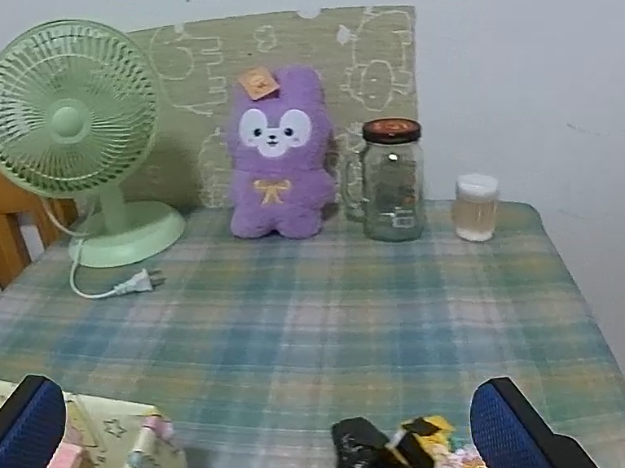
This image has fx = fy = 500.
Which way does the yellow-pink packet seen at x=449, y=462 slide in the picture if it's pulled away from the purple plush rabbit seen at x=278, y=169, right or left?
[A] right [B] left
A
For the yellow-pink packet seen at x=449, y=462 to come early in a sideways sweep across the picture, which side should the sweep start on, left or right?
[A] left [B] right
B
